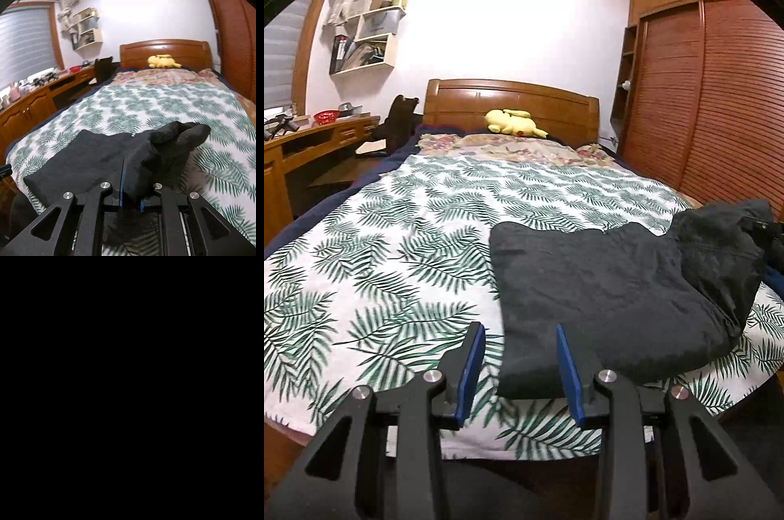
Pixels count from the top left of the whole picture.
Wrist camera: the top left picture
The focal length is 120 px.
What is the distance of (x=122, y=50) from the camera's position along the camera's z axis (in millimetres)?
1761

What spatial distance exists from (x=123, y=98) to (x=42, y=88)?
1016mm

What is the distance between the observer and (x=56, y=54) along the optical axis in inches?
59.93

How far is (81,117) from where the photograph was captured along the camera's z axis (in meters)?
0.686

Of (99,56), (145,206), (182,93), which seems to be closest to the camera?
(145,206)

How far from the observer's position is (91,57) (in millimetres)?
2063

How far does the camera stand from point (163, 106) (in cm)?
63.7

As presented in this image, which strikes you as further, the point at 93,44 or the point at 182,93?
the point at 93,44

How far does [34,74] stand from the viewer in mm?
1281

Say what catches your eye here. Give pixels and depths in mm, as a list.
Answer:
- garment [93, 157]: 348 mm

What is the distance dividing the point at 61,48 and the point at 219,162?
247.9 centimetres

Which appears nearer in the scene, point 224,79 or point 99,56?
point 224,79

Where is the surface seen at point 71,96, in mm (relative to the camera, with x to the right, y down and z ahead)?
(-838, -473, 1598)

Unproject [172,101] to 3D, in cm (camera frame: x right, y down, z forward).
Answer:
(26.0, -15.9, 66.8)

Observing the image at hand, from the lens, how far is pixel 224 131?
377mm

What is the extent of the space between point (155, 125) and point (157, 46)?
5.409ft

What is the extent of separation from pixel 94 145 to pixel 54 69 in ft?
6.480

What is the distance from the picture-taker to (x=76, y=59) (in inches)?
76.68
